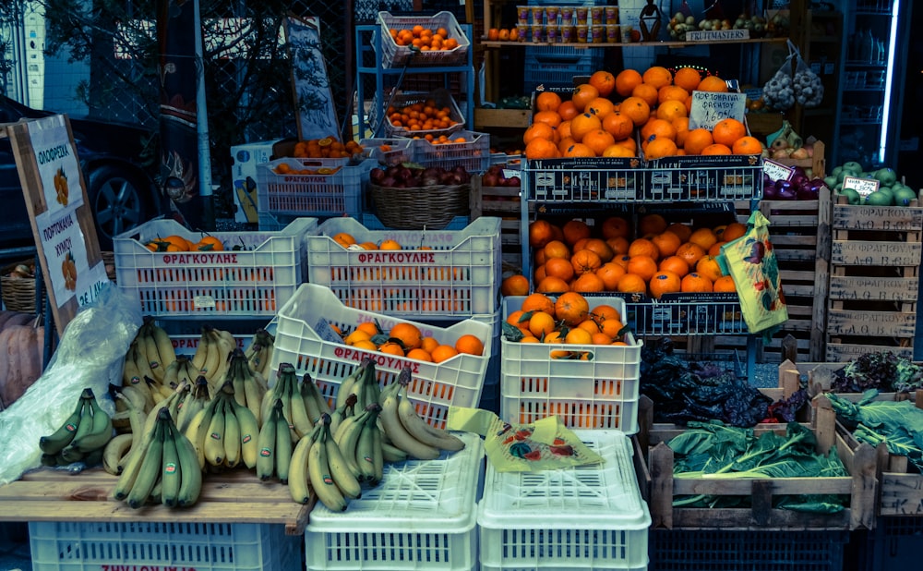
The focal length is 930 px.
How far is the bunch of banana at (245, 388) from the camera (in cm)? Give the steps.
Edge pixels: (236, 348), (261, 420)
True span ≈ 31.6 cm
Span in the image = √((261 − 236)² + (420 − 348)²) = 76 px
Depth = focal length × true span / span in the image = 930 × 31.6 / 76 = 386.7 cm
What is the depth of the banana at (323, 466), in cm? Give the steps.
Edge pixels: (322, 418), (340, 512)
True span ≈ 33.8 cm
Span in the image = √((340 − 322)² + (512 − 418)²) = 96 px
Depth = focal length × true span / span in the image = 930 × 33.8 / 96 = 327.4 cm
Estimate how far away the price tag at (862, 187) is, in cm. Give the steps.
Edge pixels: (842, 184), (878, 189)
True span ≈ 25.1 cm
Span in the image = √((878 − 842)² + (189 − 184)²) = 36 px
Depth = focal length × true span / span in the image = 930 × 25.1 / 36 = 648.4 cm
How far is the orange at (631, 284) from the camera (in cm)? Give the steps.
Edge pixels: (616, 285), (646, 285)
True span ≈ 15.6 cm
Span in the image = 646 − 616 = 30 px
Depth = focal length × true span / span in the image = 930 × 15.6 / 30 = 483.6 cm
